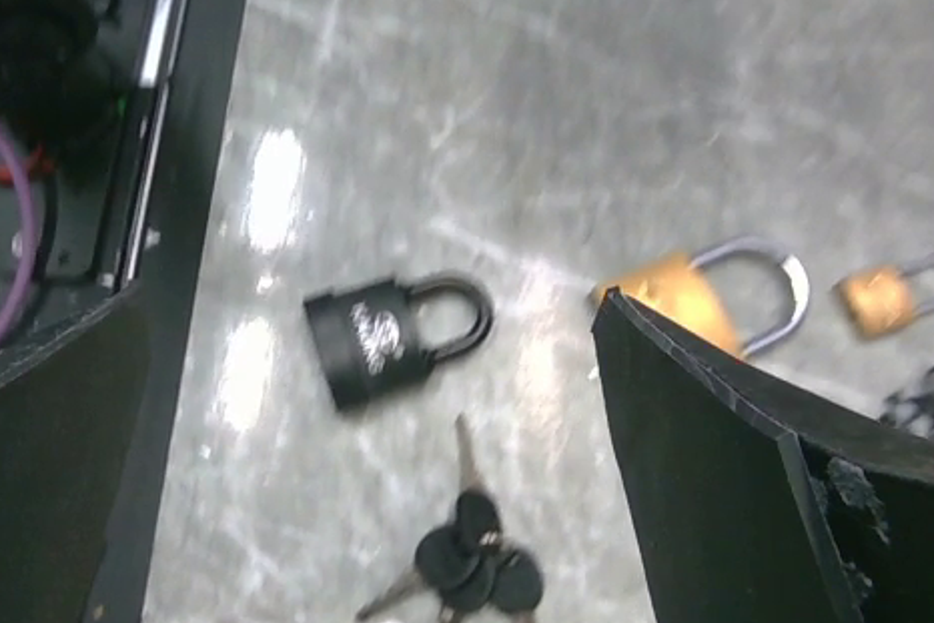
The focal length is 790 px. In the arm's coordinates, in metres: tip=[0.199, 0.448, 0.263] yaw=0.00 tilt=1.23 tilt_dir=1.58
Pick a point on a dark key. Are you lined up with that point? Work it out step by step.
Dark key: pixel (443, 561)
Going straight down, the gripper lands at: (402, 433)
Offset right in the image ≈ 0.019 m
Offset up in the image ≈ -0.056 m
Image right, in the arm's axes = (cos(yaw), sin(yaw)) = (cos(0.00), sin(0.00)) = (1.000, 0.000)
Image up, in the arm's axes = (-sin(yaw), cos(yaw)) = (0.000, 1.000)
Move = offset right × image right + offset up × image up = 0.019 × (1.000, 0.000) + (-0.056) × (0.000, 1.000) = (0.019, -0.056) m
Target = tip + move = (0.199, 0.448) + (0.019, -0.056) = (0.218, 0.392) m
Length of the move = √(0.019² + (-0.056)²) = 0.059 m
Lined up (within 0.02 m)? 0.059 ≥ 0.02, so no
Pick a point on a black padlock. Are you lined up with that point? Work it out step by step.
Black padlock: pixel (367, 339)
Going straight down, the gripper lands at: (402, 433)
Offset right in the image ≈ -0.016 m
Offset up in the image ≈ 0.041 m
Image right, in the arm's axes = (cos(yaw), sin(yaw)) = (cos(0.00), sin(0.00)) = (1.000, 0.000)
Image up, in the arm's axes = (-sin(yaw), cos(yaw)) = (0.000, 1.000)
Move = offset right × image right + offset up × image up = -0.016 × (1.000, 0.000) + 0.041 × (0.000, 1.000) = (-0.016, 0.041) m
Target = tip + move = (0.199, 0.448) + (-0.016, 0.041) = (0.183, 0.489) m
Length of the move = √((-0.016)² + 0.041²) = 0.044 m
Lined up (within 0.02 m)? 0.044 ≥ 0.02, so no
